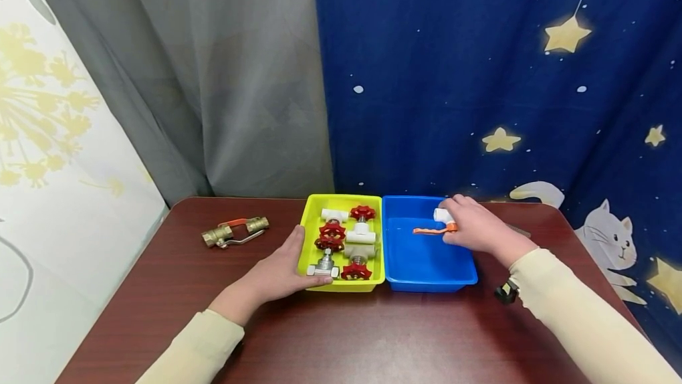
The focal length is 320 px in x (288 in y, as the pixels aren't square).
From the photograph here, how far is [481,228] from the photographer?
1.696ft

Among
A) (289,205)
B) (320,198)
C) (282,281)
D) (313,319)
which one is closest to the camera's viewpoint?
(282,281)

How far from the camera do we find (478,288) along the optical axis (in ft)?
2.027

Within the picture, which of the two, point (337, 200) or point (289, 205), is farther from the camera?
point (289, 205)

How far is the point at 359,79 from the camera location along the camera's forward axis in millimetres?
588

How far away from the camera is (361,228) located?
0.715 m

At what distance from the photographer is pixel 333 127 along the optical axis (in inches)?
26.38

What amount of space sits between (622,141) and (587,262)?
298 millimetres

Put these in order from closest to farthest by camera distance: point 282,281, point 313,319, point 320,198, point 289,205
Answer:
point 282,281 < point 313,319 < point 320,198 < point 289,205

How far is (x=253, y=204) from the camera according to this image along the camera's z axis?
0.817 metres

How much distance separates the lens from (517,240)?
0.488 m

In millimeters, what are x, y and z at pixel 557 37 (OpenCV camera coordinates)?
(371, -294, 500)

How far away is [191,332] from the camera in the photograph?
0.465m

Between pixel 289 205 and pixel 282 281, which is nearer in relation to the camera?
pixel 282 281

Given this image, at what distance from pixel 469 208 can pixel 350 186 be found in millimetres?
319

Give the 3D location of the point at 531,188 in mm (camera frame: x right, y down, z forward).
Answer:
(488, -9, 764)

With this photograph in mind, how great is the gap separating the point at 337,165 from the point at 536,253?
1.496 feet

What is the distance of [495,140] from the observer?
66.9 centimetres

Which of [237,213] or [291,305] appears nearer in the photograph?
[291,305]

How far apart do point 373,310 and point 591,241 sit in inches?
20.41

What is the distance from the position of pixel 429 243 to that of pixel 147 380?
53.1cm

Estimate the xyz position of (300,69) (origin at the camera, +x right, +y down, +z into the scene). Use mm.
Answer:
(-73, -252, 589)

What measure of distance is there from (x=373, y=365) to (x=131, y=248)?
0.539 m
